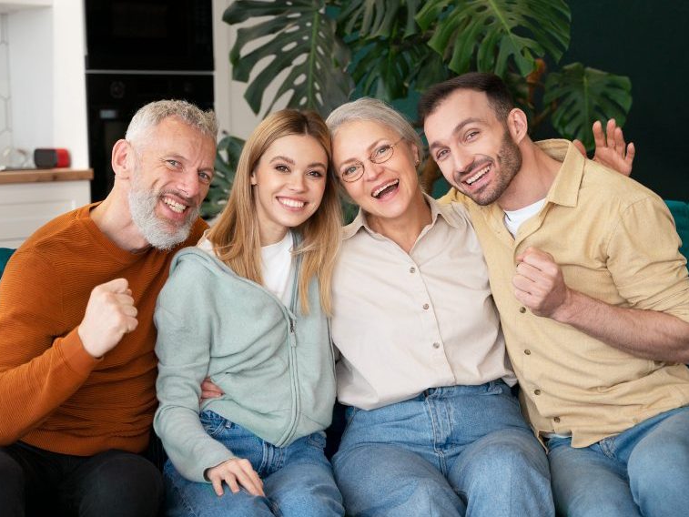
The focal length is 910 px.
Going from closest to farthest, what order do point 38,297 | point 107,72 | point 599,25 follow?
point 38,297
point 107,72
point 599,25

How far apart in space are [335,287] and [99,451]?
2.10 feet

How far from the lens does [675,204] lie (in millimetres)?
2506

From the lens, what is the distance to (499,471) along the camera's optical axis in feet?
6.05

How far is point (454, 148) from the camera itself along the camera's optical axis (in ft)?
6.93

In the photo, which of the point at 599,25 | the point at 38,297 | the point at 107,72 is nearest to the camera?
the point at 38,297

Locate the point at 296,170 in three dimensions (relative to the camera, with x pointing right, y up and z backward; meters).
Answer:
(-0.11, 0.20, -2.07)

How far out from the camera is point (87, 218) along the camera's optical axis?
2.01m

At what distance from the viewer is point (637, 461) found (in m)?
1.88

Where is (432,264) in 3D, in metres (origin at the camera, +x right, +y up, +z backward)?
(0.21, -0.01, -2.14)

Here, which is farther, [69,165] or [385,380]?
[69,165]

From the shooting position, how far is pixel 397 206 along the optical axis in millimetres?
2102

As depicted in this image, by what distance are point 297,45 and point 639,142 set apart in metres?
3.17

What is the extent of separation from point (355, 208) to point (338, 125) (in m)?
0.90

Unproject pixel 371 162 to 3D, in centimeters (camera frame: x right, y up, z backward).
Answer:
(6, 22, -211)

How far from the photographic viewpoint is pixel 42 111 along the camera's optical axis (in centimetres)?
454

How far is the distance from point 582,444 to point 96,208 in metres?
1.23

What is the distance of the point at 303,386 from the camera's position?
2019 millimetres

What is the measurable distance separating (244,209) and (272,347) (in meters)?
0.33

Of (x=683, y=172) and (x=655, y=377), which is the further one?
(x=683, y=172)

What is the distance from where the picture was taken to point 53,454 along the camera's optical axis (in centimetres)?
189

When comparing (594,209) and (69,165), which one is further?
(69,165)

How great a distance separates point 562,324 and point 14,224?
110 inches
